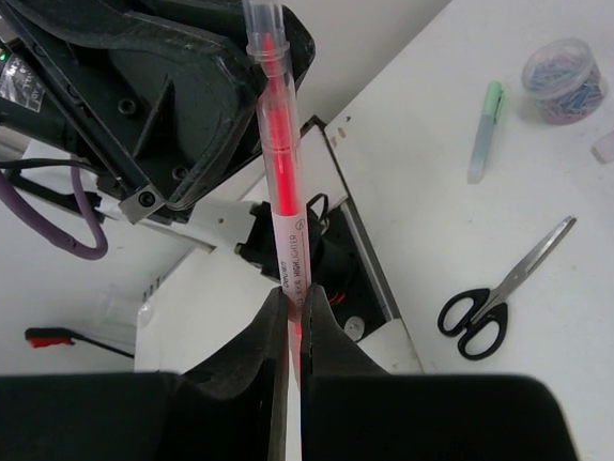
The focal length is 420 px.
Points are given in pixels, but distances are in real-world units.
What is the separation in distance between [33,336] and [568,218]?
3.726 feet

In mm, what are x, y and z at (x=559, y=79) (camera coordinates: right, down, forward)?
(226, -135, 372)

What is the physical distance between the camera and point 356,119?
65.7 centimetres

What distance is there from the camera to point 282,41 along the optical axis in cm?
9.0

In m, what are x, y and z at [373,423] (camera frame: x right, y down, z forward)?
(0.005, 0.014, 0.031)

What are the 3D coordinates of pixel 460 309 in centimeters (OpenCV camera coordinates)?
(15.0, 7.7, 40.7)

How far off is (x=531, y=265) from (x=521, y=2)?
1.111 feet

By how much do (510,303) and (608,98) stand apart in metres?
0.21

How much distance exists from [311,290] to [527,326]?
11.81 inches

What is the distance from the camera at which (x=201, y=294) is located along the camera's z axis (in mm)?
800

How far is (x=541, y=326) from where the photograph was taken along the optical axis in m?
0.35

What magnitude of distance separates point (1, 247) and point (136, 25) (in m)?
0.93

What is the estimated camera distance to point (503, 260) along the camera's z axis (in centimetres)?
39.7

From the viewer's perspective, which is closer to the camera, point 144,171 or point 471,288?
point 144,171

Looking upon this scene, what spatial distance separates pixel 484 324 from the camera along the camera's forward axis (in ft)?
1.25

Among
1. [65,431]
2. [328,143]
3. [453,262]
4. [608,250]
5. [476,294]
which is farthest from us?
[328,143]

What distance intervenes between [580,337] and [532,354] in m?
0.04

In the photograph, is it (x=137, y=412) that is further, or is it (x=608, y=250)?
(x=608, y=250)

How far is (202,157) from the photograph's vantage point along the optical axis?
12.5cm

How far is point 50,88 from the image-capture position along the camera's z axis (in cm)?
16.3

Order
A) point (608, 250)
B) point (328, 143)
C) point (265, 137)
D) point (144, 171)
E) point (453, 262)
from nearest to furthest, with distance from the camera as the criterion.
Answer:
point (265, 137) < point (144, 171) < point (608, 250) < point (453, 262) < point (328, 143)

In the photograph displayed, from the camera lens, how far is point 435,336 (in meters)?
0.42

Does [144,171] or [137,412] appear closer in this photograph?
[137,412]
